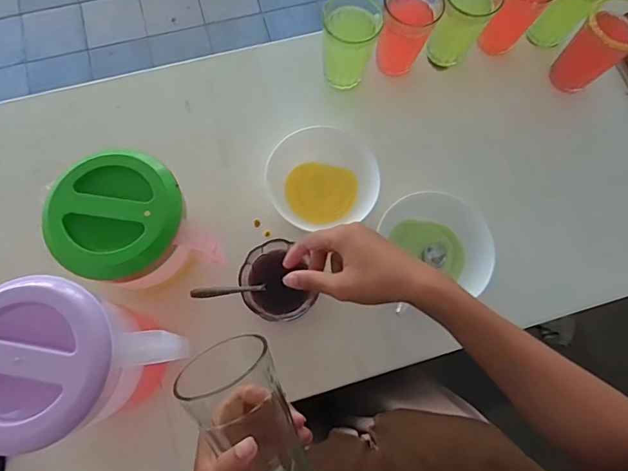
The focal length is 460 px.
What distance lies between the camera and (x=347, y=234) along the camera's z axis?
41.8cm

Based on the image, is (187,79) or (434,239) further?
(187,79)

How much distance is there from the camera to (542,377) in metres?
0.37

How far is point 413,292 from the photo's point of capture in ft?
1.28

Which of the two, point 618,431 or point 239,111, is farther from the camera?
point 239,111

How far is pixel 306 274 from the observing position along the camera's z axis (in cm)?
42.4

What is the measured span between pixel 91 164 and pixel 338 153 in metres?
0.31

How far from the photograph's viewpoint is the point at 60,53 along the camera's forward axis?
1576 millimetres

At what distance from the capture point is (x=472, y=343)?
0.39 metres

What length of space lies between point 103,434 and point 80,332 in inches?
11.25

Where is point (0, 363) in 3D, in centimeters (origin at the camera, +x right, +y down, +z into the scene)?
(-23.9, 9.5, 35.4)

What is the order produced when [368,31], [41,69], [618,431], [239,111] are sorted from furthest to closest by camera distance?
[41,69] → [239,111] → [368,31] → [618,431]

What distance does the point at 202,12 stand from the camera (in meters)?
1.67

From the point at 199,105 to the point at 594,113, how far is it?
0.61 meters

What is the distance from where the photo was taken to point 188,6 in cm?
166.9

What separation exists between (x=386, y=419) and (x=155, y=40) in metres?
1.59

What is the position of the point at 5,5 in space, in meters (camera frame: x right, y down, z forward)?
(-1.160, -0.865, 1.638)

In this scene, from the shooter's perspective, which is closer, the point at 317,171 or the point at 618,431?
the point at 618,431

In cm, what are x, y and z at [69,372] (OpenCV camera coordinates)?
(-18.5, 10.1, 35.3)

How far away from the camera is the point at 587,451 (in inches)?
14.33

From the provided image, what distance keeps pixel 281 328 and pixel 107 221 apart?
0.757 ft

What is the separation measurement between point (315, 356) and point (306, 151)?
0.900 ft

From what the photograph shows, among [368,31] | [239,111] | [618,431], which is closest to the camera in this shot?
[618,431]
